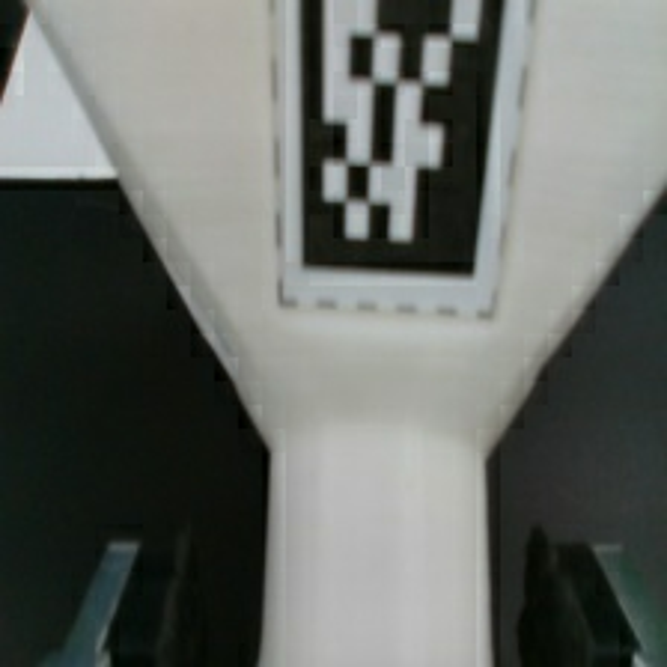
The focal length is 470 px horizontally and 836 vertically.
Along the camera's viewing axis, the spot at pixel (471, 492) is 0.06 meters out.
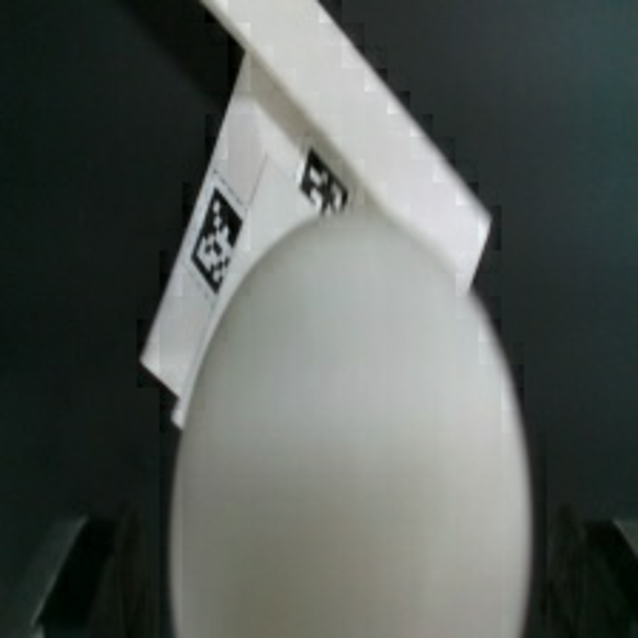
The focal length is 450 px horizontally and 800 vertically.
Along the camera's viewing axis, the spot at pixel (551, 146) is 0.22 meters out.
